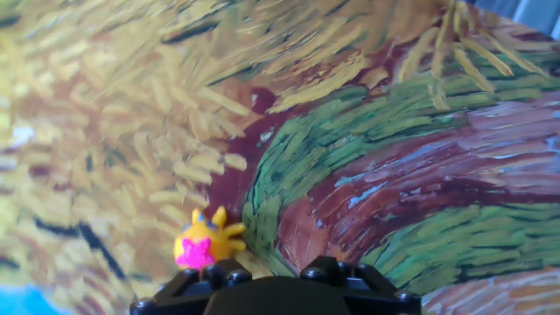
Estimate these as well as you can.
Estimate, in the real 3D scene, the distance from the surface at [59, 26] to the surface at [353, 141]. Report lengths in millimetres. 320 mm
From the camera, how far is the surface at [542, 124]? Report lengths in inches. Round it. 14 in
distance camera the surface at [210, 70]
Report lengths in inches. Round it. 15 in
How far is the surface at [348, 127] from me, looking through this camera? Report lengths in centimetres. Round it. 38 cm
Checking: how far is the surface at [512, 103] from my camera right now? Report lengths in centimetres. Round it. 37 cm
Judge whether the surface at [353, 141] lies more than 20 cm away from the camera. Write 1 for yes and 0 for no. 1
